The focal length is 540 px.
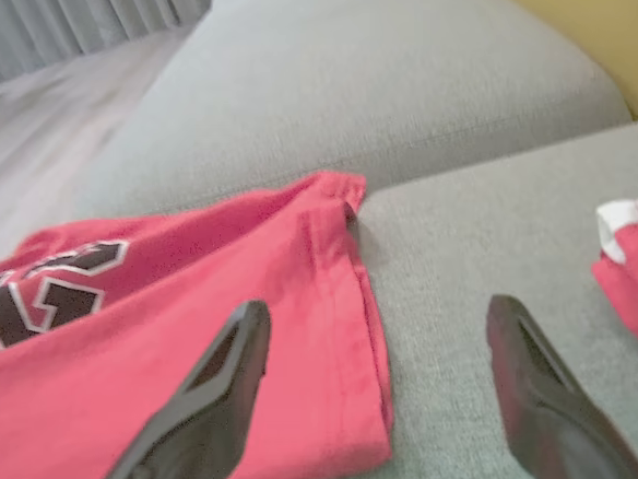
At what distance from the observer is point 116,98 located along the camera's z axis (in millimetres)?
2334

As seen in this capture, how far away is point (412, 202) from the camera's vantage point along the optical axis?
11.68 inches

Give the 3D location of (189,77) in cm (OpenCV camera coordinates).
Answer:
(-16.3, -20.5, 71.5)

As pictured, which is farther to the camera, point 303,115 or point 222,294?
point 303,115

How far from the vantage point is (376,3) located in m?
0.757

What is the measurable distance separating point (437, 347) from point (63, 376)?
151 mm

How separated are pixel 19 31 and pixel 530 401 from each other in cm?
405.4

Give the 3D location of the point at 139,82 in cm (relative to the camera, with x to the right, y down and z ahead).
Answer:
(-77.2, -67.5, 245.3)

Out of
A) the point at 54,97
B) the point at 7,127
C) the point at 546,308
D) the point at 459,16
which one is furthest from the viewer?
the point at 54,97

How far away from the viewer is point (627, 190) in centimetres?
25.0

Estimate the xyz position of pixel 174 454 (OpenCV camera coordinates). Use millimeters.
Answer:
(-20, 30, 74)

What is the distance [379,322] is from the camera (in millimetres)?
204

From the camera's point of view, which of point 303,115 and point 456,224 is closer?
point 456,224

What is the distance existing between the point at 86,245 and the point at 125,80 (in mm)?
2493

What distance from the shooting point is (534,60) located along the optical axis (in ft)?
1.627

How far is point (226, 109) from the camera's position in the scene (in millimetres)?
569

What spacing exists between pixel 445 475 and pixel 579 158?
21.5 centimetres

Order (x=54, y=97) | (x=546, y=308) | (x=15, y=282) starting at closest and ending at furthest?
(x=546, y=308), (x=15, y=282), (x=54, y=97)

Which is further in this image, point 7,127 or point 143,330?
point 7,127

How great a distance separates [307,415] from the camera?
0.172 metres

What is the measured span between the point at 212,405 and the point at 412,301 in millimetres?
148

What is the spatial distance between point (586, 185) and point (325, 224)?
0.444 ft

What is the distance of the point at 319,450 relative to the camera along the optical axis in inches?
6.25
